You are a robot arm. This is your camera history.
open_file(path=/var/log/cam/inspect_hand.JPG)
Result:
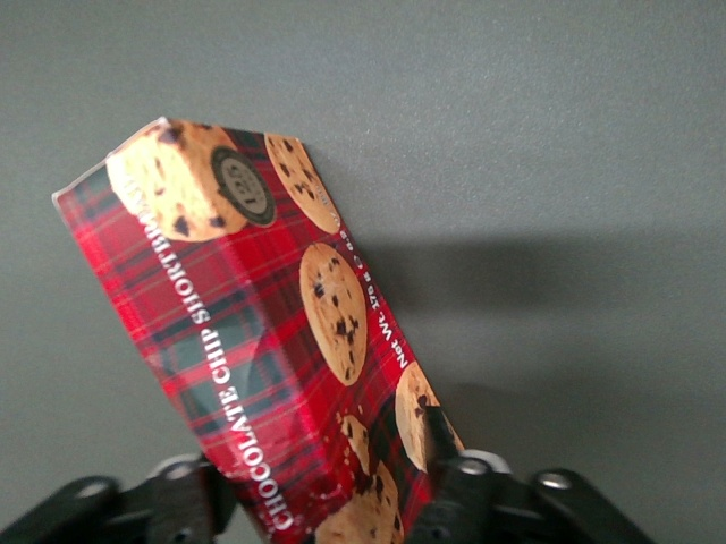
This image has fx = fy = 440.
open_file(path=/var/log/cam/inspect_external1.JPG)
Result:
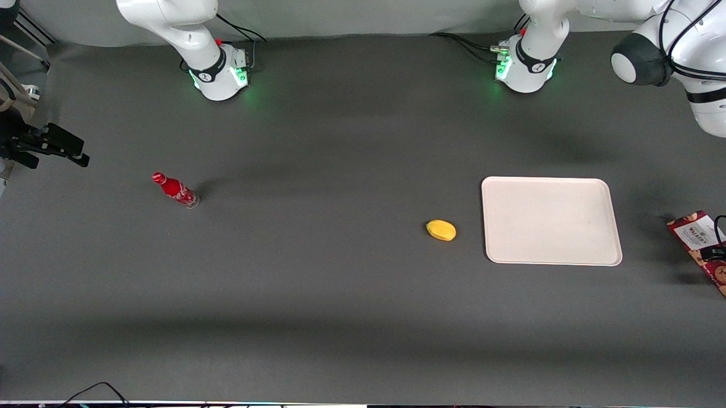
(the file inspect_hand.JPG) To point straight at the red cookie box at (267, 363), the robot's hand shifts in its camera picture up.
